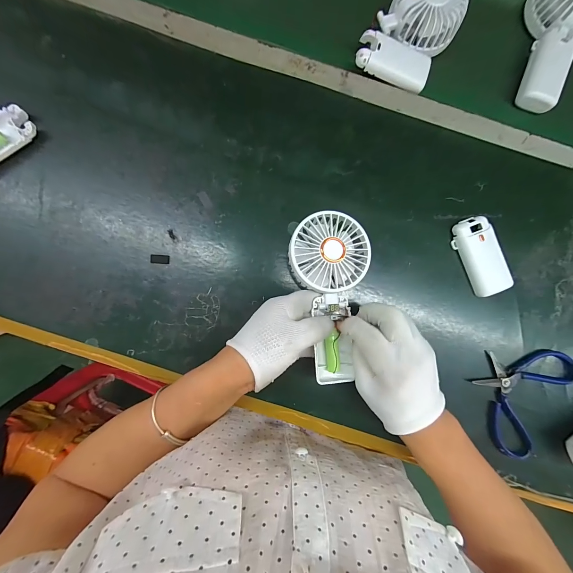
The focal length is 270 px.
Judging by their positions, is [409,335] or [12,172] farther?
[12,172]

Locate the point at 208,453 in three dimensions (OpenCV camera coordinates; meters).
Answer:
(-0.066, 0.142, 0.232)

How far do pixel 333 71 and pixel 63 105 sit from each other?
0.339 m

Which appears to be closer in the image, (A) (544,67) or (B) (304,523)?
(B) (304,523)

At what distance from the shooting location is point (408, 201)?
33.5cm

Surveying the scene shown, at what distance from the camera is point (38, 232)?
1.086 ft

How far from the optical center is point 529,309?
334mm

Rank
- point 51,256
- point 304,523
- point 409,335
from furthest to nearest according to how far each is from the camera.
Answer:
point 51,256 → point 409,335 → point 304,523

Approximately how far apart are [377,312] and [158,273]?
0.851ft

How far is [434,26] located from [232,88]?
0.247 metres

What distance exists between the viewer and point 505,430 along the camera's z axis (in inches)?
12.95

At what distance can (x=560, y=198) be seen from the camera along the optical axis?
33.2cm

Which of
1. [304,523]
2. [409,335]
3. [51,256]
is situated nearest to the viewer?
[304,523]

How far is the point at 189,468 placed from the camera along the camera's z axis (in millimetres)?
221

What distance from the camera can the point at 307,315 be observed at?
0.304 metres

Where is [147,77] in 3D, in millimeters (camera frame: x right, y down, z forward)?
(-170, -256, 335)

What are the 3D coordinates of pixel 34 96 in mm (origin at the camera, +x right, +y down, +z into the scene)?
(-310, -234, 336)

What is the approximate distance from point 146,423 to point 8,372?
51.04 inches

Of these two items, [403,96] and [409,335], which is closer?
[409,335]

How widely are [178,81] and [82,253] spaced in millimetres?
244

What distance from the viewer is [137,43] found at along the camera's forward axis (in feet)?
1.091

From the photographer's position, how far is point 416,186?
1.094ft

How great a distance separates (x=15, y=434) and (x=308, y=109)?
2.220 feet
